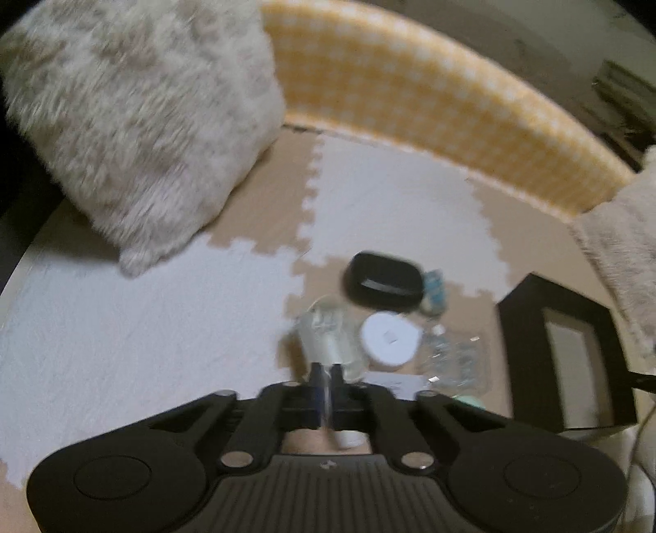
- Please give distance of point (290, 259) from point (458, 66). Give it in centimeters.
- 38.4 cm.
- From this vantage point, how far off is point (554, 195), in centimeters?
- 50.4 cm.
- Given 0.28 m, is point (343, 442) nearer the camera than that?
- Yes.
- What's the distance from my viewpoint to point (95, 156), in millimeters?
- 156 mm.
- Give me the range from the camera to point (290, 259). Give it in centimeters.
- 30.0 cm.
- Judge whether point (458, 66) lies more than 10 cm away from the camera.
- Yes.
